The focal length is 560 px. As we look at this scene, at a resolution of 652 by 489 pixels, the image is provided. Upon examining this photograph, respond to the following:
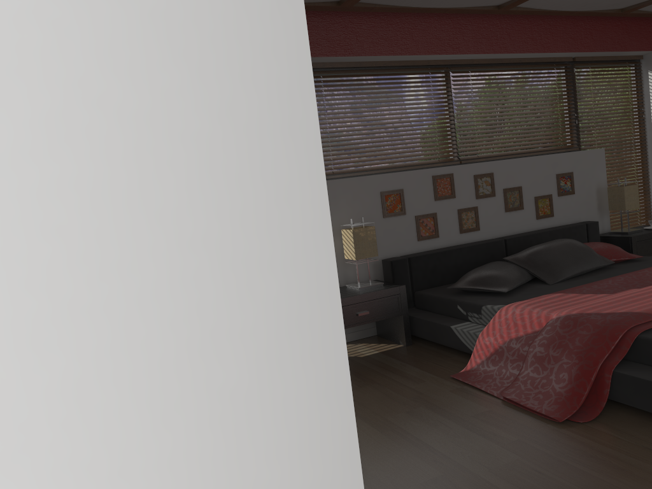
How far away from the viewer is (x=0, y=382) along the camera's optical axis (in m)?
0.37

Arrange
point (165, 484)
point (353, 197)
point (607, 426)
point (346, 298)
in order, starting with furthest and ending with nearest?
point (353, 197)
point (346, 298)
point (607, 426)
point (165, 484)

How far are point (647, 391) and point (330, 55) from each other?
301cm

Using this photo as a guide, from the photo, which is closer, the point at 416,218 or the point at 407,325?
the point at 407,325

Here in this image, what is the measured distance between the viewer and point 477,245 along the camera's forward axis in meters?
4.43

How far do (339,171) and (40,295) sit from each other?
4.11m

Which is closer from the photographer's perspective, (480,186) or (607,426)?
(607,426)

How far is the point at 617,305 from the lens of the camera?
290 cm

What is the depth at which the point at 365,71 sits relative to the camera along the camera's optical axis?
4.48 m

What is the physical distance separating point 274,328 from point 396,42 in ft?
14.2

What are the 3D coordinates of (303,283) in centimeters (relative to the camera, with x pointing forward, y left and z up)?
(46, 2, -3)

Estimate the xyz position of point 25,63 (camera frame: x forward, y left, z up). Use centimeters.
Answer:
(37, 20, 12)

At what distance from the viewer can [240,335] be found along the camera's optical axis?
437mm

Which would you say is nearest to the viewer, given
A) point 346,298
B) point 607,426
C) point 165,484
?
point 165,484

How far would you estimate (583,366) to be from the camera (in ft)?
8.41

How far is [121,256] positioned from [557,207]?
5136mm

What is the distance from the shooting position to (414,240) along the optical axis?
4.41 metres

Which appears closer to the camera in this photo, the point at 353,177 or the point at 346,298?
the point at 346,298

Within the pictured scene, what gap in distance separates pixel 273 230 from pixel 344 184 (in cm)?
372

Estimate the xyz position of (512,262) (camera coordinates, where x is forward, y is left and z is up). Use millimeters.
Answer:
(4083, -1347, -131)

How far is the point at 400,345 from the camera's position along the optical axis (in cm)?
393

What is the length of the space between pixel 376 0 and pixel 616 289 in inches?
96.2

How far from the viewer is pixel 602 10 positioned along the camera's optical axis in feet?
16.1
